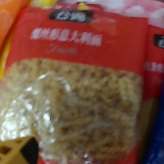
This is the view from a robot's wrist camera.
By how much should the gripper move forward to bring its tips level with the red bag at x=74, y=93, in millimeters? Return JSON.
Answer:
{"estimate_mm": 54}
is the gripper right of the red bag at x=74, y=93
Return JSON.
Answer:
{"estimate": true}
